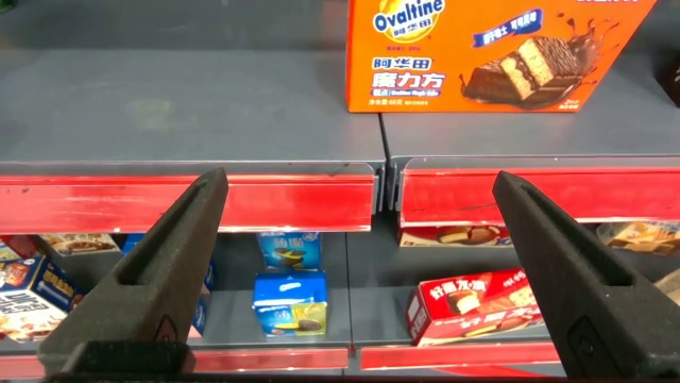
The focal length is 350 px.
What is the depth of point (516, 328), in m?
0.53
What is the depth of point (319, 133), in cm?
24.0
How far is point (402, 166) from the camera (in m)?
0.23
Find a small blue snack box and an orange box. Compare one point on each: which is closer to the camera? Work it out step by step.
Small blue snack box: pixel (289, 294), depth ≈ 46.2 cm
Orange box: pixel (485, 54), depth ≈ 22.0 cm
Compare the depths: 22.0 < 46.2
Answer: orange box
